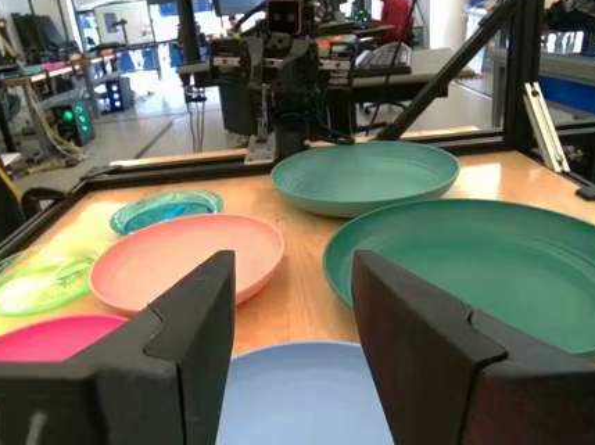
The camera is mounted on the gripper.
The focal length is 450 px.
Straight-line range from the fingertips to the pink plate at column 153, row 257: 0.428 metres.
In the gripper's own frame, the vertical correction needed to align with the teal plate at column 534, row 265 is 0.141 metres down.
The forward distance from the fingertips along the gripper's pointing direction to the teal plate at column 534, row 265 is 0.269 metres.
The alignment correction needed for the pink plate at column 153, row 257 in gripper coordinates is 0.127 metres left and 0.182 metres down.
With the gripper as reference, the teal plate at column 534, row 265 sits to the right.
